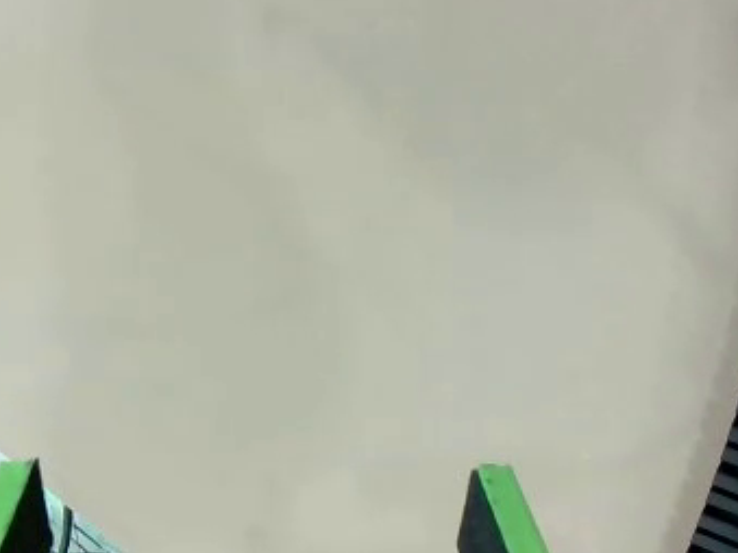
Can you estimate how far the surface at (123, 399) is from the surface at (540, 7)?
Roughly 334 mm.
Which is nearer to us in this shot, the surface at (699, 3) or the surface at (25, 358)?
The surface at (699, 3).
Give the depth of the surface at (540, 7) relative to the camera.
Roughly 238 mm.
